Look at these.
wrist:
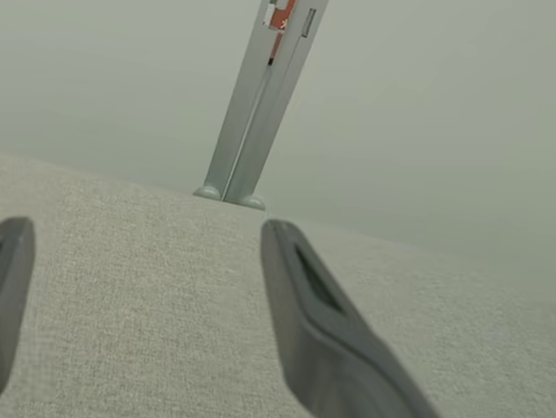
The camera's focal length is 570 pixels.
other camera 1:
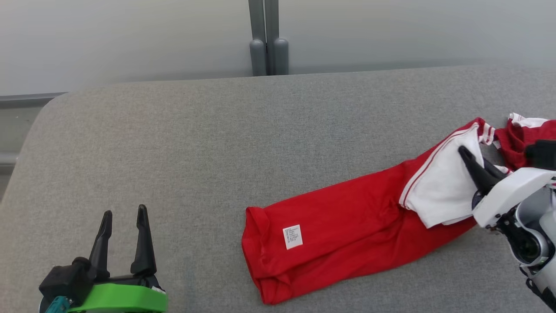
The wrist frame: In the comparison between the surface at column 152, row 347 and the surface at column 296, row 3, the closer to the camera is the surface at column 152, row 347.
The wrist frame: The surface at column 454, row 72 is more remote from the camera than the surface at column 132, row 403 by 536mm.
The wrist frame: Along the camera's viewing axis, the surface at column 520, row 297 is 513mm out.
